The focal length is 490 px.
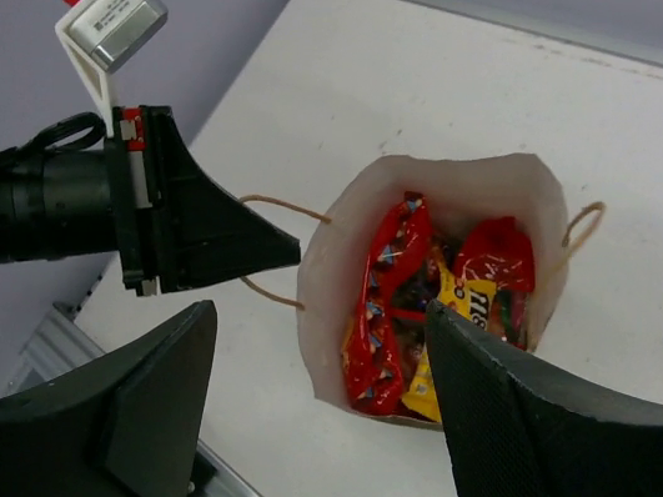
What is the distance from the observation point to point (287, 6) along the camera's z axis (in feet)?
2.71

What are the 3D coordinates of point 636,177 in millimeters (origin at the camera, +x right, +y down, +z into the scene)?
(352, -82, 567)

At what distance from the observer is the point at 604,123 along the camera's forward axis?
596 mm

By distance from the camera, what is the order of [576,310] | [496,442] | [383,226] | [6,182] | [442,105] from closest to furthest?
[496,442] < [6,182] < [383,226] < [576,310] < [442,105]

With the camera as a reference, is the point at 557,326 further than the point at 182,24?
No

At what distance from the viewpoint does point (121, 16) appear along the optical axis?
0.22 m

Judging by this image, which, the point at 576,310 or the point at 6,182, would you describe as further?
the point at 576,310

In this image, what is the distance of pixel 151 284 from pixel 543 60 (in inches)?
23.75

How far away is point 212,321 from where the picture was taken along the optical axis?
14.4 cm

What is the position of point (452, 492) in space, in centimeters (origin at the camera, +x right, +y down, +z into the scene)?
(13.0, 26.3, 53.2)

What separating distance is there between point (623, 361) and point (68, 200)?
0.54 m

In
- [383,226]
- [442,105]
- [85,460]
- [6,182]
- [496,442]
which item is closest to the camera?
[85,460]

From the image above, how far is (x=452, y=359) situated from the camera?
0.12m

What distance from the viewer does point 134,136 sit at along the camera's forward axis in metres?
0.24

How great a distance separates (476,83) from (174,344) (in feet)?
2.15

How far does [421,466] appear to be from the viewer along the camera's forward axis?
1.803ft

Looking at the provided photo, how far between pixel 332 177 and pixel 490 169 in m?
0.35

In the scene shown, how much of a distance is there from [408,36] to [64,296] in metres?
0.69

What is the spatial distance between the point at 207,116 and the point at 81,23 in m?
0.65

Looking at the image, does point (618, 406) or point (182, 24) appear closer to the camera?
point (618, 406)

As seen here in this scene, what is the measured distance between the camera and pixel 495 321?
0.46 metres

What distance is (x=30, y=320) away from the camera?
0.77 metres

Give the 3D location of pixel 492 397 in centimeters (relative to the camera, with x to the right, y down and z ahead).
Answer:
(2.9, 2.7, 8.9)
